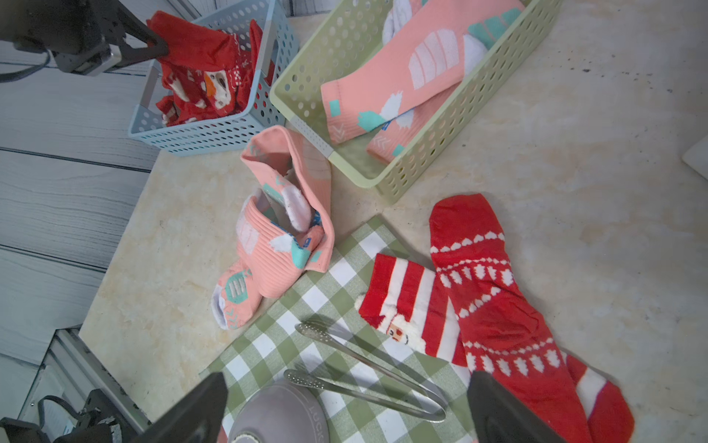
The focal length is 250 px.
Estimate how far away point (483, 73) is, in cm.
23.5
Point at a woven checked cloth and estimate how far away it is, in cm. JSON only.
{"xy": [271, 349], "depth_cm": 32.2}
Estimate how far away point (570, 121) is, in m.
0.256
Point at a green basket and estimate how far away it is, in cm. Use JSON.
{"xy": [345, 42], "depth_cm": 33.7}
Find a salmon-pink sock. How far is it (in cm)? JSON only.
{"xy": [419, 65], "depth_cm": 28.6}
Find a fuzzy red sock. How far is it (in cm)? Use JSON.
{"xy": [510, 346], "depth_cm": 21.5}
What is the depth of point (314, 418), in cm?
26.1
